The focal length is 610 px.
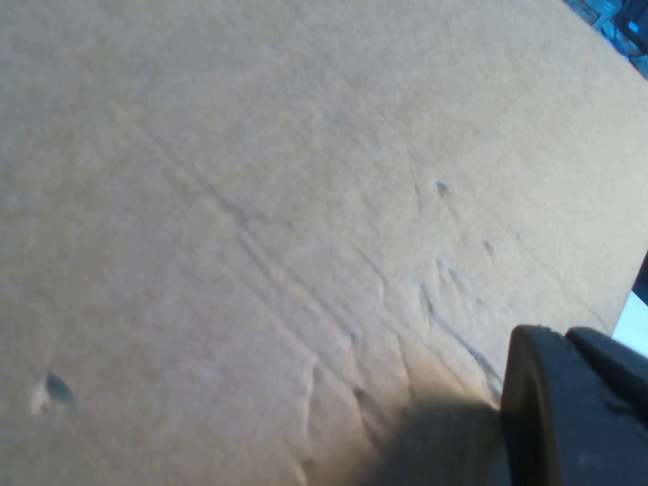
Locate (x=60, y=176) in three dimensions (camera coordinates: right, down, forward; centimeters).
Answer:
(-4.2, -1.2, 10.2)

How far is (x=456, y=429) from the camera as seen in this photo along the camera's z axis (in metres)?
0.113

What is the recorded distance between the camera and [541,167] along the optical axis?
174 millimetres

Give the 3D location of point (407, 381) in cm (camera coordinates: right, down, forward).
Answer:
(1.7, 2.4, 11.4)

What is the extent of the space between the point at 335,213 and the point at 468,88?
0.246 feet

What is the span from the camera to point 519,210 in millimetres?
158

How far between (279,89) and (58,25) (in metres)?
0.047

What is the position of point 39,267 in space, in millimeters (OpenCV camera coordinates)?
(-42, 2, 93)

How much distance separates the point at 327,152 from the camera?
13.6cm

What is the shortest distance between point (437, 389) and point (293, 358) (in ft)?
0.099

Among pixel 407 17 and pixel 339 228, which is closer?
pixel 339 228

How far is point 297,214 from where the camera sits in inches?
4.81

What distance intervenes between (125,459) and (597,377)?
72 mm

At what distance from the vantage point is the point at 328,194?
0.129 metres

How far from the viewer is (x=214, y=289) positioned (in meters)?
0.105

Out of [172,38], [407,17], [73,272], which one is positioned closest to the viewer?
[73,272]

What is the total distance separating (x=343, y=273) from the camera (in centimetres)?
12.0

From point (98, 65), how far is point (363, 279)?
0.216 feet

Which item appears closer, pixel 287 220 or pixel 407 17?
pixel 287 220

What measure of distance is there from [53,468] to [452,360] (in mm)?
74

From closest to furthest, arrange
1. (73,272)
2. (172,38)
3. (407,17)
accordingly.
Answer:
(73,272) → (172,38) → (407,17)

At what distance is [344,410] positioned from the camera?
0.343ft
